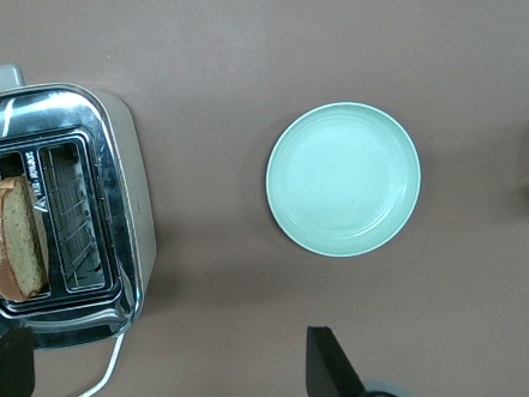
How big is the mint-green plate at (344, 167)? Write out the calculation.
Real size ≈ 19.8 cm
Edges: (266, 179), (420, 179)
Apparent size = 420 - 266 = 154 px
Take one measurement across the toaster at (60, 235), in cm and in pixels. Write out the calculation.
Real size ≈ 24.5 cm
Edges: (33, 85), (80, 344)
Apparent size = sqrt((80 - 33)^2 + (344 - 85)^2) = 263 px
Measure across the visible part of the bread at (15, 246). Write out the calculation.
Real size ≈ 10.8 cm
Edges: (6, 179), (23, 300)
Apparent size = sqrt((23 - 6)^2 + (300 - 179)^2) = 122 px
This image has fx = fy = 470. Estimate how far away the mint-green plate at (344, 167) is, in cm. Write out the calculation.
Distance = focal length * real size / apparent size = 470 * 19.8 / 154 = 60.4 cm
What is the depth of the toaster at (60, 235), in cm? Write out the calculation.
Distance = focal length * real size / apparent size = 470 * 24.5 / 263 = 43.8 cm
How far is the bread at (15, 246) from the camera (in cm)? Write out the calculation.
Distance = focal length * real size / apparent size = 470 * 10.8 / 122 = 41.6 cm
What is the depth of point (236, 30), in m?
0.592
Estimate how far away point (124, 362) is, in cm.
63.4
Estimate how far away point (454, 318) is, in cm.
63.4
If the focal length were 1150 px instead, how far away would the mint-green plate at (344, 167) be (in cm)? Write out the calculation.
Distance = focal length * real size / apparent size = 1150 * 19.8 / 154 = 147.9 cm
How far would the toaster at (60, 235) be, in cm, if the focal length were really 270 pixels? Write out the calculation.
Distance = focal length * real size / apparent size = 270 * 24.5 / 263 = 25.2 cm
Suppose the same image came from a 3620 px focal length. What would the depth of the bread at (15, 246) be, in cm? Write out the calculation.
Distance = focal length * real size / apparent size = 3620 * 10.8 / 122 = 320.5 cm
